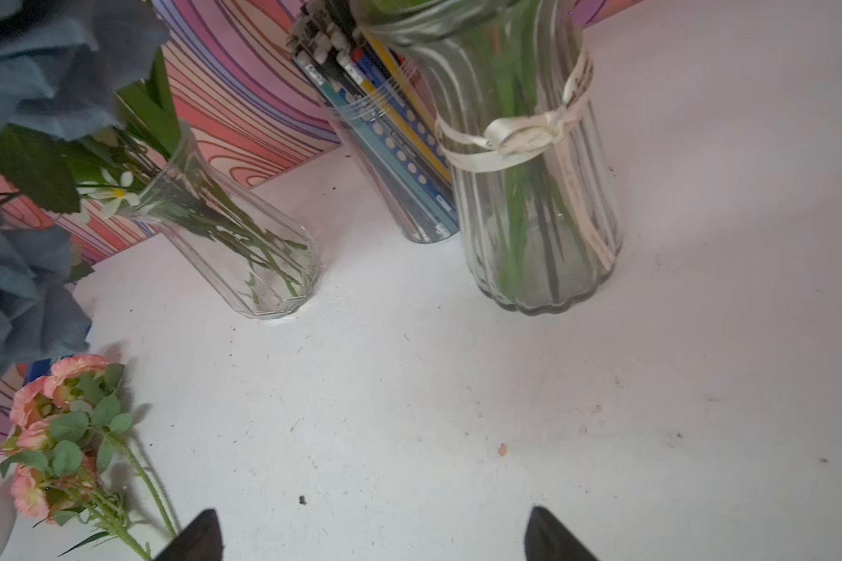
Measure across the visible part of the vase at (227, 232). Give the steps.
True size ≈ 17.3 cm
Edges: (157, 173), (306, 298)
Size in pixels = √((306 − 157)² + (298 − 173)²) = 194 px
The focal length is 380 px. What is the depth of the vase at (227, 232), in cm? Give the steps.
Distance = focal length × true size ÷ size in pixels = 380 × 17.3 ÷ 194 = 33.9 cm
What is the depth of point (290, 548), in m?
0.30
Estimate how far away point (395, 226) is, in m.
0.40
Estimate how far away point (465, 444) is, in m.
0.27
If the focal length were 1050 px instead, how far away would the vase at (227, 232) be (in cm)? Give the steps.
Distance = focal length × true size ÷ size in pixels = 1050 × 17.3 ÷ 194 = 93.6 cm
